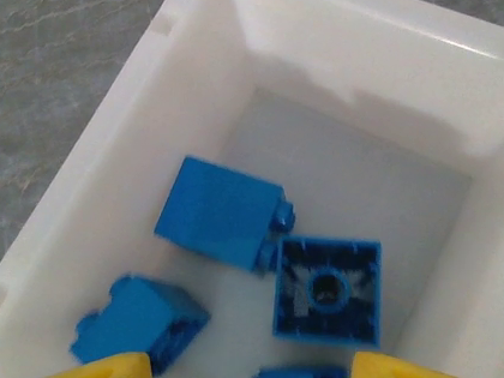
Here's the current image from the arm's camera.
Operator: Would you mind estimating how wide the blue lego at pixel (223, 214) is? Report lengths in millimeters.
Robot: I'd estimate 43 mm.
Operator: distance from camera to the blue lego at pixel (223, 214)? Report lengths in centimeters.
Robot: The blue lego at pixel (223, 214) sits about 16 cm away.
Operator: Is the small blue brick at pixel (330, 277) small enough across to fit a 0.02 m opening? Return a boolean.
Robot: false
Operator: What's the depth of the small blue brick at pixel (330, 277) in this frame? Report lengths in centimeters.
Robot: I'd estimate 15 cm.
